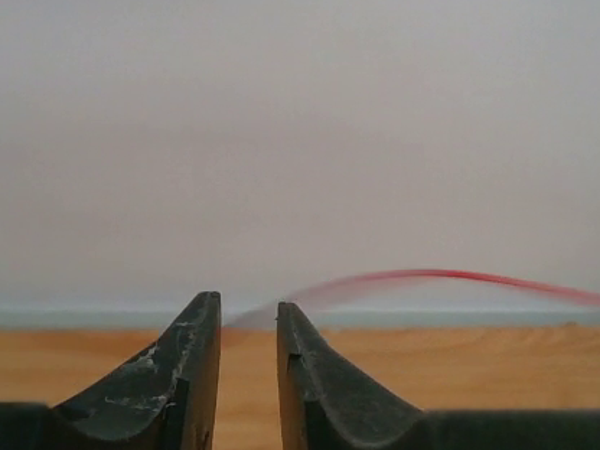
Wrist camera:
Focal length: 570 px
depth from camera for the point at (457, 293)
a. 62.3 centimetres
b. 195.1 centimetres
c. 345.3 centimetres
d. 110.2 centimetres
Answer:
a
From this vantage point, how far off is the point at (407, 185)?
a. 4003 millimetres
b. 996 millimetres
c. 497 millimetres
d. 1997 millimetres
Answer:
c
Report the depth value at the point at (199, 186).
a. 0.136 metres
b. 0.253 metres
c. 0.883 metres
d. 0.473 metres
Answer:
d
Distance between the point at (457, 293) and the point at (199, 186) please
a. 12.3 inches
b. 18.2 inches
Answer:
a
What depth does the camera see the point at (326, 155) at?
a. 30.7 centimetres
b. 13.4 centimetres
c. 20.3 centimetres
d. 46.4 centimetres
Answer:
d
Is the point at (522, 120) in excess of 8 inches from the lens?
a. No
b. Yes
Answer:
b
